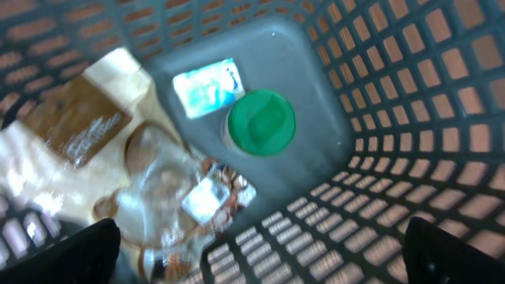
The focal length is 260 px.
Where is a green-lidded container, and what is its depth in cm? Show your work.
Pixel: (260, 123)
Edge pixels: (229, 112), (295, 133)
Apparent size = sqrt((295 - 229)**2 + (133 - 112)**2) = 69 px
Real size ~ 6.7 cm
Distance from the camera = focal length * real size / apparent size = 260 * 6.7 / 69 = 25.2 cm
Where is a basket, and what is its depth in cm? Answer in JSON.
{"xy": [409, 54], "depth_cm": 23.9}
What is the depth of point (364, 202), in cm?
25.2
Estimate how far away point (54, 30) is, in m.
0.187
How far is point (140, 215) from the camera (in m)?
0.268
